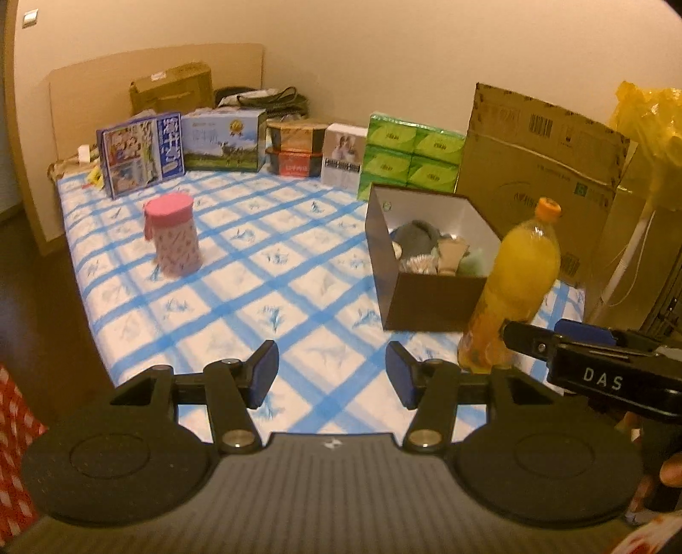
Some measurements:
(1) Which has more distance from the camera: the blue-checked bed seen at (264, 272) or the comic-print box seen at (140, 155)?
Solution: the comic-print box
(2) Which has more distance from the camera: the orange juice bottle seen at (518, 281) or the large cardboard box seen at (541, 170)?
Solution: the large cardboard box
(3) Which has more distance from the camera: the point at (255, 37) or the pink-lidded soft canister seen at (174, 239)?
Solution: the point at (255, 37)
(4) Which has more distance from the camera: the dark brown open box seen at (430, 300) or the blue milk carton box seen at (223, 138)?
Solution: the blue milk carton box
